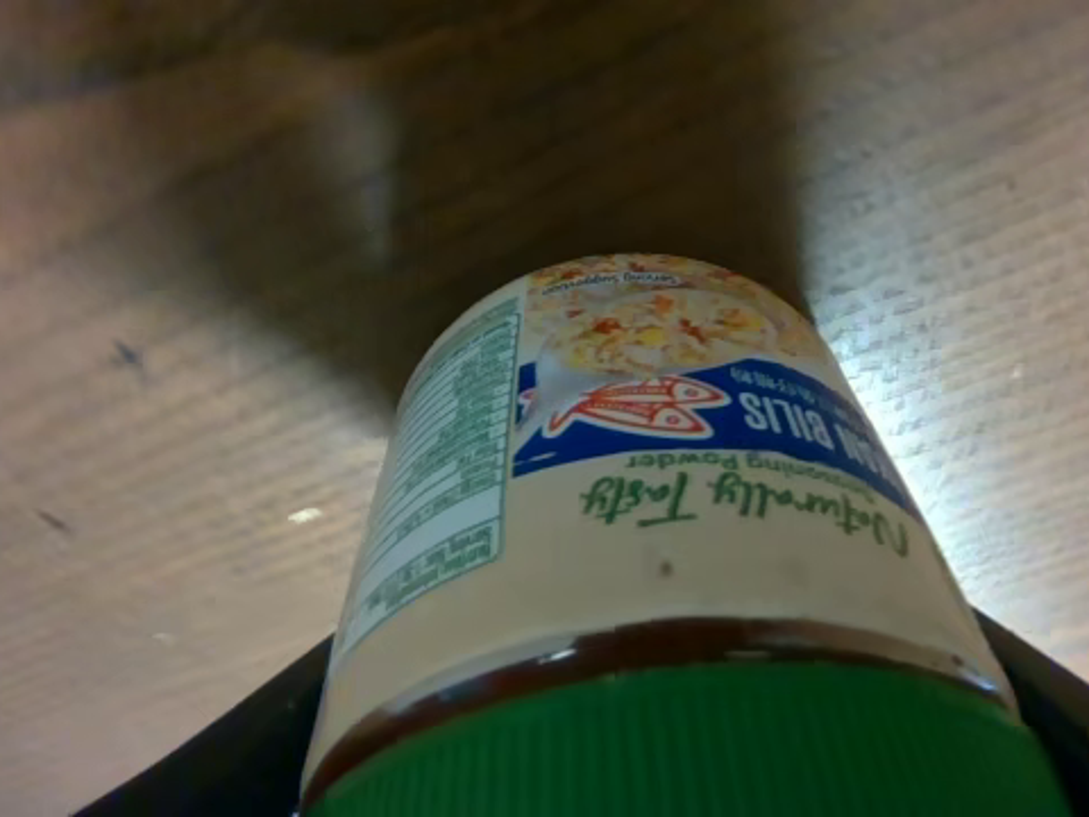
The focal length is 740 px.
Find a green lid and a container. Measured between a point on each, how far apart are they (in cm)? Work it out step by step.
Green lid: at (724, 738), depth ≈ 5.0 cm
Container: at (659, 627), depth ≈ 5.5 cm
Offset across the image ≈ 0.7 cm
Depth offset = 5.5 - 5.0 = 0.5 cm
Distance = √(offset across the image² + depth offset²) = √(0.7² + 0.5²) = 0.9 cm
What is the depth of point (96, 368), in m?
0.099
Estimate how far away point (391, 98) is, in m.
0.083
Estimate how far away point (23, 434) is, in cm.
10.4
